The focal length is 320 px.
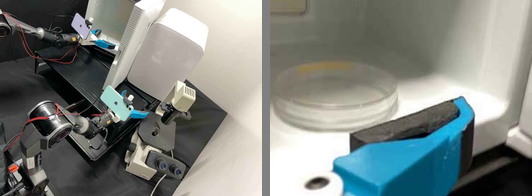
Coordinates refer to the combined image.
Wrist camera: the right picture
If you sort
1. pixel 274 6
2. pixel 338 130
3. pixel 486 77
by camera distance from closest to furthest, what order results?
pixel 338 130, pixel 486 77, pixel 274 6

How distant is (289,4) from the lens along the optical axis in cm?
40.0

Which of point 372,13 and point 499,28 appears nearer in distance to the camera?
point 499,28

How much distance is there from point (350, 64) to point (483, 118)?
13.7cm

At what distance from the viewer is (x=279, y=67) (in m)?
0.339

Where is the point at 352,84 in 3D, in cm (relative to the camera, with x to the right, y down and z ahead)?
(-4.5, -1.2, 30.3)

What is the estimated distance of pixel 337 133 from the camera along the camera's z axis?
0.228 metres

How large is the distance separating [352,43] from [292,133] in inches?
9.31

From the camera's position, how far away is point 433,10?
334mm

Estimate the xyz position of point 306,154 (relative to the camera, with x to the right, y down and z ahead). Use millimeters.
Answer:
(-58, 34, 206)

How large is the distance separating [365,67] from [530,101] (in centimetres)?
15.4

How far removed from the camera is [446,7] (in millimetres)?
316

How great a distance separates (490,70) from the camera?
282mm

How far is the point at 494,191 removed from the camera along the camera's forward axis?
11.29 inches

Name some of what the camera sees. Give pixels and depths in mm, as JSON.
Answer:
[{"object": "petri dish", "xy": [335, 92], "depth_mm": 284}]

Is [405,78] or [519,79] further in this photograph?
[405,78]

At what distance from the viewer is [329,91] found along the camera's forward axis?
0.938 ft

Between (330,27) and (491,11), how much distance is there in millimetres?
244
